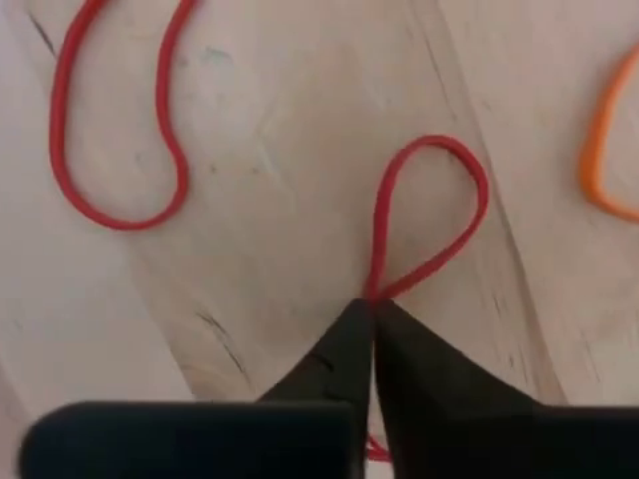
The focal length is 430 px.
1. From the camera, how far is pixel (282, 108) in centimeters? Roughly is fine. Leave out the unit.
10
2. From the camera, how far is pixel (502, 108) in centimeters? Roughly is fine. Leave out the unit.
10
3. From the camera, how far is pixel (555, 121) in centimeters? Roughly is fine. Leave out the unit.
10
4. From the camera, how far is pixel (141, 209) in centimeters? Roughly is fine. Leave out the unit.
10
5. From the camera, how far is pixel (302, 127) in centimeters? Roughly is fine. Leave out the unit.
10
